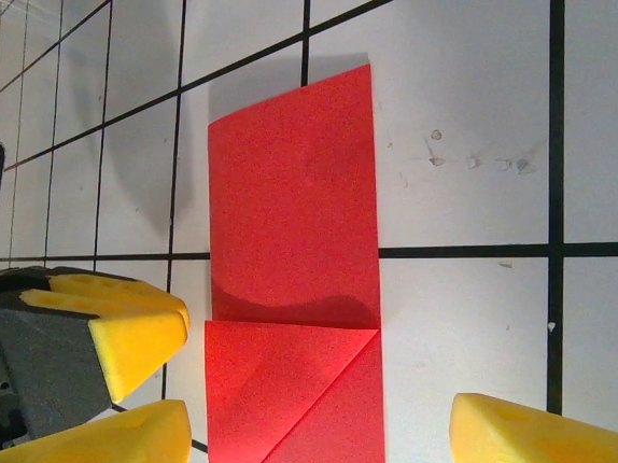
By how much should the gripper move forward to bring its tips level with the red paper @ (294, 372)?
76 millimeters
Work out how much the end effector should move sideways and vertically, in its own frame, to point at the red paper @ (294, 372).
left by 8 millimeters and down by 52 millimeters
